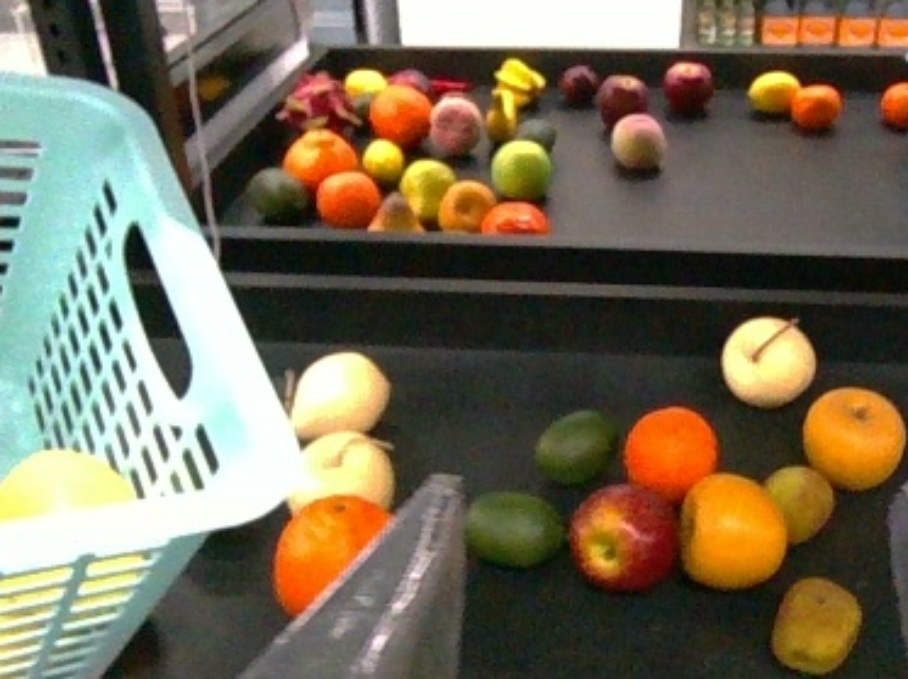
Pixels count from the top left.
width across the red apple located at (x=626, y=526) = 7.9 cm
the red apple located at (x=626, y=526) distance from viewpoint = 70.7 cm
